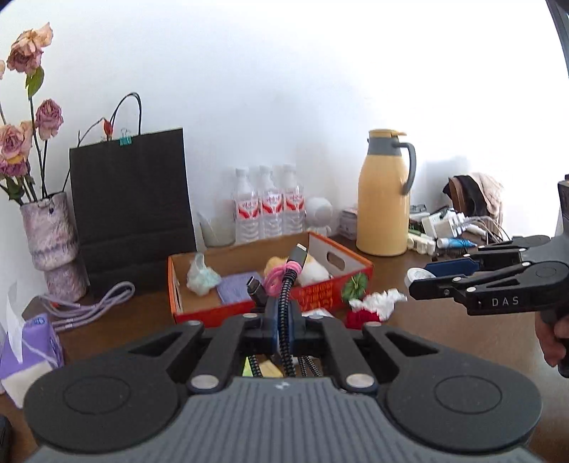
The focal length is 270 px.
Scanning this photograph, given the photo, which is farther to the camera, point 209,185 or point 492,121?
point 492,121

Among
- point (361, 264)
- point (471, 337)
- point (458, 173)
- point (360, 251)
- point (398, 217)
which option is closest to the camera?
point (471, 337)

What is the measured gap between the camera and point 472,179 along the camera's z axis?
0.894m

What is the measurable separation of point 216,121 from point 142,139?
0.204 meters

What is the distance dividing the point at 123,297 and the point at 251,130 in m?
0.491

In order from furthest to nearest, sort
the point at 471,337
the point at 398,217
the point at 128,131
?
the point at 398,217 → the point at 128,131 → the point at 471,337

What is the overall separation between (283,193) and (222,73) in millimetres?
349

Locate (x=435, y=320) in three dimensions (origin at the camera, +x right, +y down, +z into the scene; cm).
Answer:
(25.2, 13.5, 37.5)

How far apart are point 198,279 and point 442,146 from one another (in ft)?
3.573

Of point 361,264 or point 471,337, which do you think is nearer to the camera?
point 471,337

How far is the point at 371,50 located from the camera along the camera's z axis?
697 mm

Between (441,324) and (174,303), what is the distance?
411 millimetres

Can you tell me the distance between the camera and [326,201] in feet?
2.331

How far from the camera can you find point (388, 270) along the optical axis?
1.853ft

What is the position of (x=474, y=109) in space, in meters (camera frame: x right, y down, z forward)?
(1.026, -0.689, 1.022)

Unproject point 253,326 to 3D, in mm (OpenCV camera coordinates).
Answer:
(-12, 35, 102)

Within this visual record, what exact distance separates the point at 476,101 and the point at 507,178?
45.4 cm

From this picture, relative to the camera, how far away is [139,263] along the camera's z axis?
49.1cm

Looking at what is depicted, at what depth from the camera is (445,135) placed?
95.3 cm

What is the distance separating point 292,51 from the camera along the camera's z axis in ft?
1.978

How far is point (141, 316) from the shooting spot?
426 millimetres

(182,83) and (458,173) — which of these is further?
(458,173)

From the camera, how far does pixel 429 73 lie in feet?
2.713
